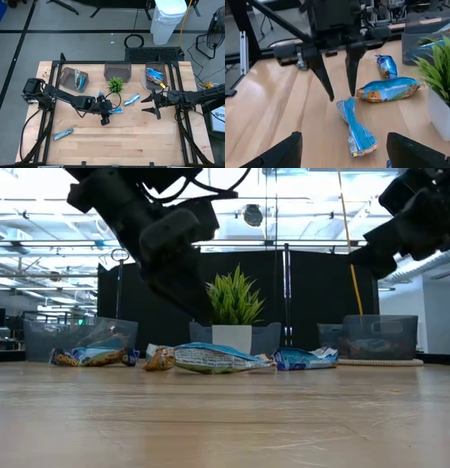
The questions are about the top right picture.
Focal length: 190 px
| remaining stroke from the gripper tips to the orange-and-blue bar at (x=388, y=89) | 27cm. |
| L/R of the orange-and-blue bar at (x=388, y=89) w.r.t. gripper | Right. |
